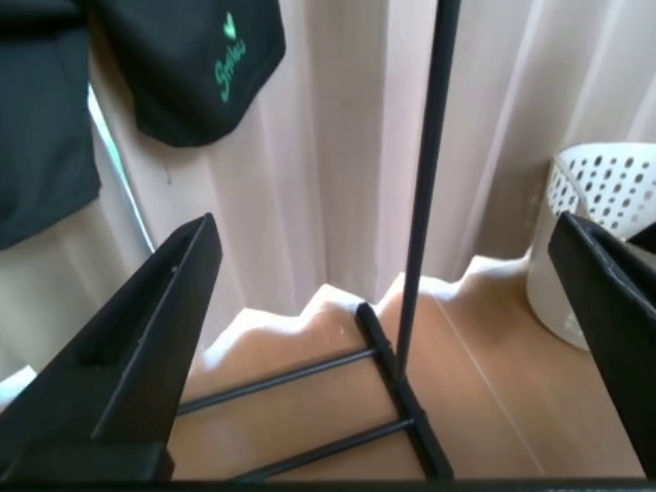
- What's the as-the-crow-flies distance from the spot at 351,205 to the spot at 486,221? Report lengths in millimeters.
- My estimate is 358 mm.
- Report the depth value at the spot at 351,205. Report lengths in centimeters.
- Around 86.2 cm.
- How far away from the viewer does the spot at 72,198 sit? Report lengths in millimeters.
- That's 400 mm.
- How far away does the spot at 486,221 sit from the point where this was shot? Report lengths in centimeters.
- Roughly 102.6 cm.
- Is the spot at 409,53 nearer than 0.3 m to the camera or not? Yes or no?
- no
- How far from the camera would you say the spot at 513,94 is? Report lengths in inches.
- Looks like 31.0 in.
